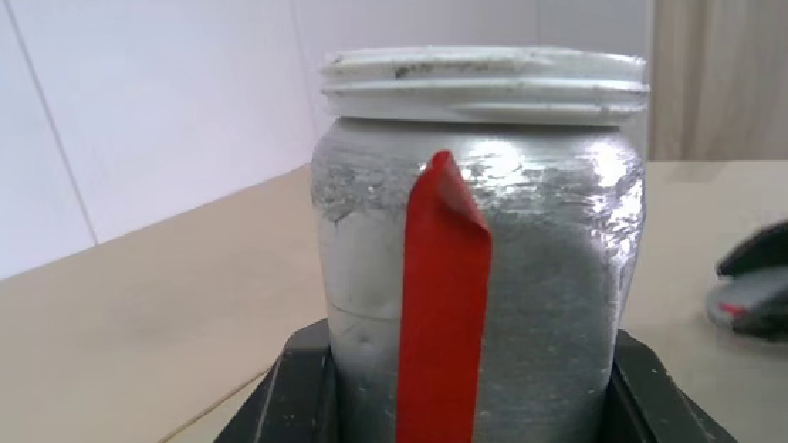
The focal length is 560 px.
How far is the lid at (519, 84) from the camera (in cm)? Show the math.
Physical size ~ 3.7 cm
Opposite edges: (322, 79), (647, 88)
Size in pixels = sqrt((647 - 322)**2 + (88 - 79)**2) = 325 px
Depth = focal length * physical size / size in pixels = 560 * 3.7 / 325 = 6.4 cm
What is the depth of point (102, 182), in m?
0.602
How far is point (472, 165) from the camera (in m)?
0.060
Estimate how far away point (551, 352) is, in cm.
6.5
